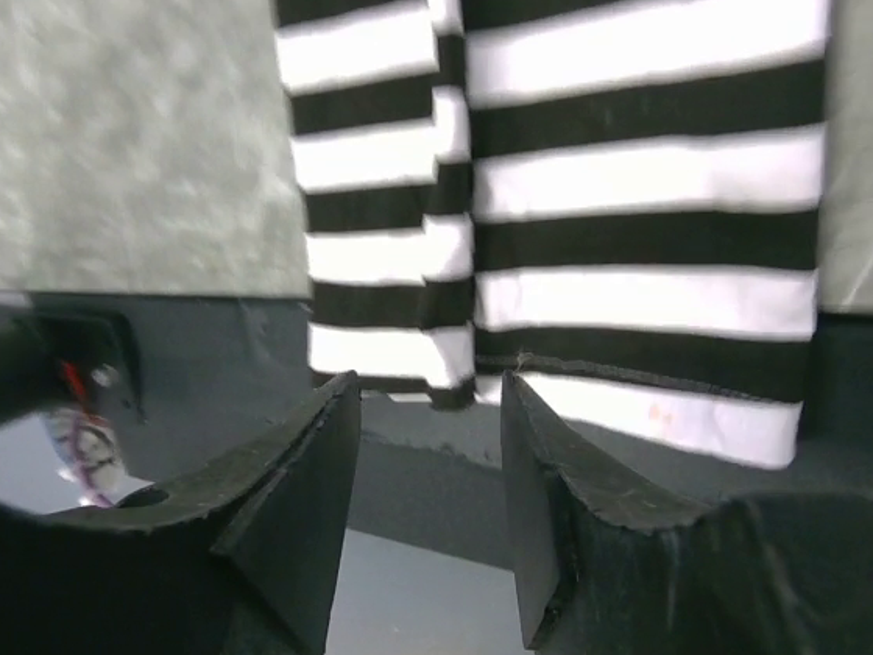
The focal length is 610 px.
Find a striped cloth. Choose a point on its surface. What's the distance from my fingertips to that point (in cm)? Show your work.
Where the fingertips would meet: pixel (428, 393), depth ≈ 14.9 cm
Striped cloth: pixel (619, 258), depth ≈ 19.7 cm
Forward = object depth - fingertip depth = 19.7 - 14.9 = 4.8 cm
Right of the fingertips ≈ 6.0 cm
Down from the fingertips ≈ -3.7 cm
Straight-line distance = √(forward² + right² + down²) = √(4.8² + 6.0² + (-3.7)²) = 8.5 cm
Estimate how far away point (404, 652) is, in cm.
32.8
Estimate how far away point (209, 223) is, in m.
0.301
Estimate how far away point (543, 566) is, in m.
0.081
